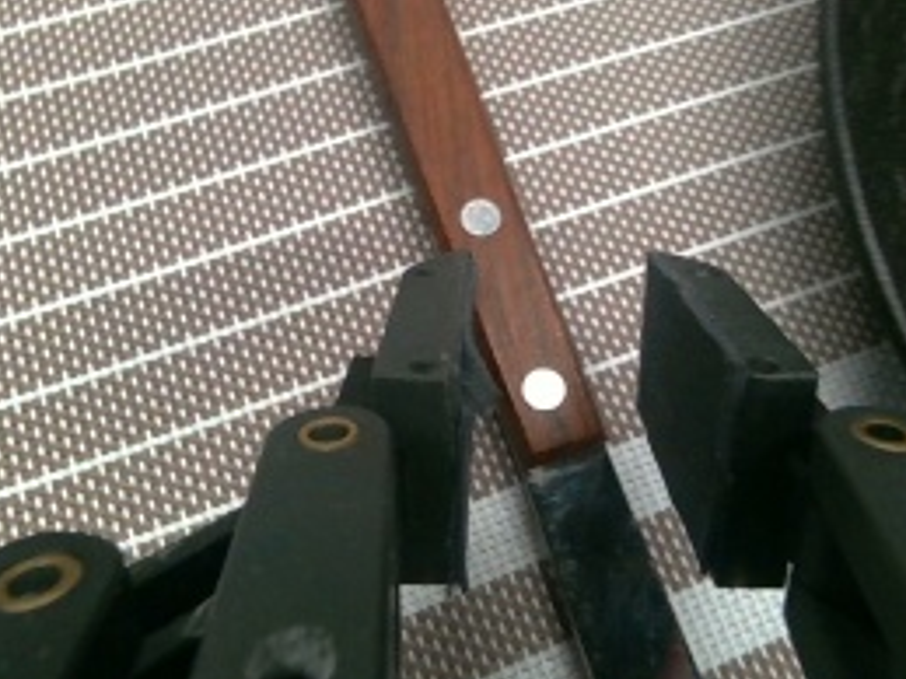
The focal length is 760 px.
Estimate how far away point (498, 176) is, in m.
0.115
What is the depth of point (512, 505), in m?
0.112
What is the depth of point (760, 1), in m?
0.139
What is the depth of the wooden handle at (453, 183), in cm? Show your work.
Physical size ≈ 1.3 cm
Edges: (423, 195), (501, 165)
Apparent size = √((501 - 423)² + (195 - 165)²) = 84 px
Distance from the camera = focal length · physical size / apparent size = 760 · 1.3 / 84 = 11.8 cm
